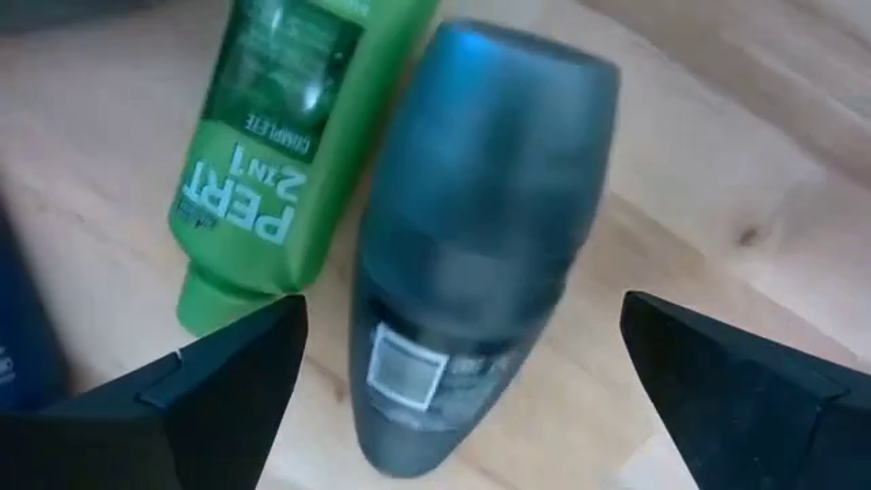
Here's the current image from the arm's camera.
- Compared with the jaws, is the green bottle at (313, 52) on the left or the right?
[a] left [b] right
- [a]
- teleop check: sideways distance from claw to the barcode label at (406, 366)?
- left 16 mm
